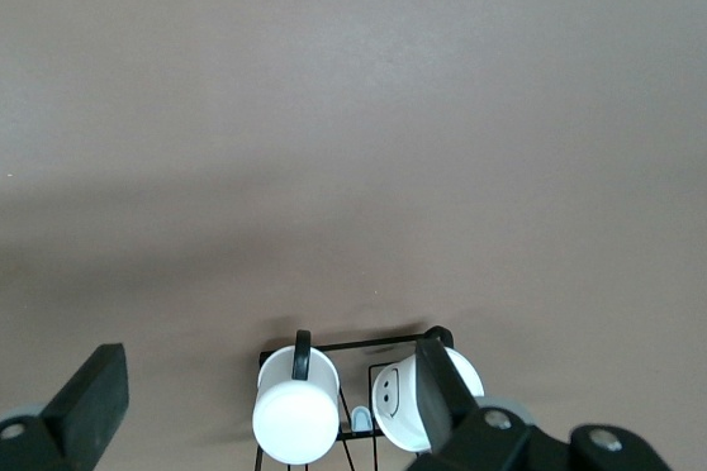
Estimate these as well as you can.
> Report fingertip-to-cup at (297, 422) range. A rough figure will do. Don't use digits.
Thirty-seven centimetres
